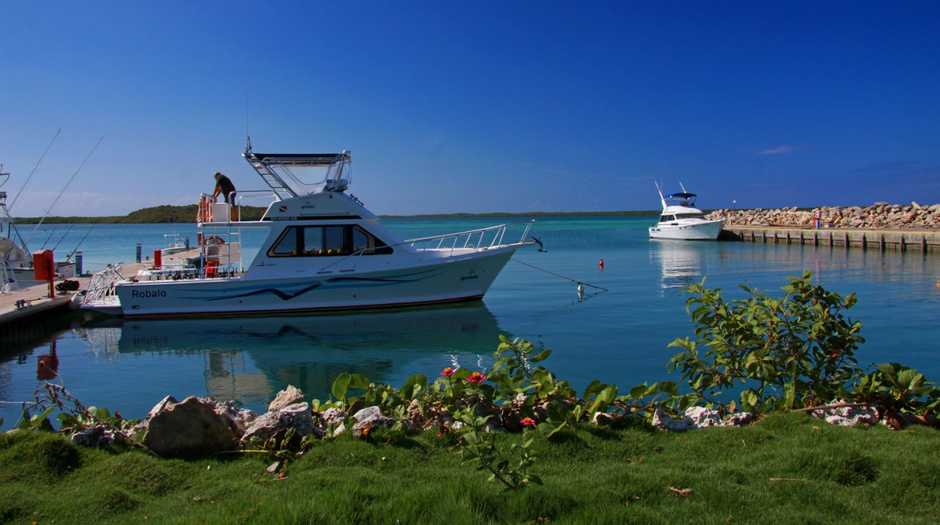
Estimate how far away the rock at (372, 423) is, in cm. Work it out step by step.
Endpoints: (352, 435), (390, 418)
Physical size ≈ 34.2 cm
Size in the image = √((390 − 352)² + (435 − 418)²) = 42 px
Focal length ≈ 580 px
Depth = focal length × physical size / size in the image = 580 × 34.2 / 42 = 472.3 cm
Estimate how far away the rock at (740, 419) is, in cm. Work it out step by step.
Endpoints: (723, 420), (754, 415)
Physical size ≈ 27.0 cm
Size in the image = √((754 − 723)² + (420 − 415)²) = 31 px
Depth = focal length × physical size / size in the image = 580 × 27.0 / 31 = 505.2 cm
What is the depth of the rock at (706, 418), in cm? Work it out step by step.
Endpoints: (684, 416), (719, 412)
Physical size ≈ 29.8 cm
Size in the image = √((719 − 684)² + (416 − 412)²) = 35 px
Depth = focal length × physical size / size in the image = 580 × 29.8 / 35 = 493.8 cm
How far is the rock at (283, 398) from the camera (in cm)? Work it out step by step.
Endpoints: (267, 409), (303, 396)
Physical size ≈ 37.4 cm
Size in the image = √((303 − 267)² + (409 − 396)²) = 38 px
Depth = focal length × physical size / size in the image = 580 × 37.4 / 38 = 570.8 cm
